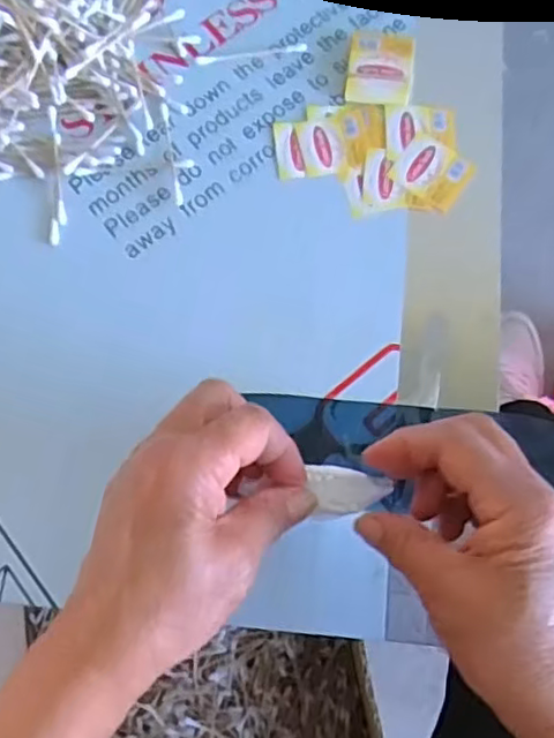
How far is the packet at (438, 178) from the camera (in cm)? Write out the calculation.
Edge pixels: (448, 147), (407, 208)
Physical span ≈ 4.6 cm
Span in pixels = √((448 - 407)² + (208 - 147)²) = 73 px
Focal length ≈ 720 px
Distance from the camera = focal length × physical span / span in pixels = 720 × 4.6 / 73 = 45.4 cm
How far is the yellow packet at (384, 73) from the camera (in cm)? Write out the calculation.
Edge pixels: (379, 32), (379, 105)
Physical span ≈ 4.6 cm
Span in pixels = 105 - 32 = 73 px
Distance from the camera = focal length × physical span / span in pixels = 720 × 4.6 / 73 = 45.4 cm
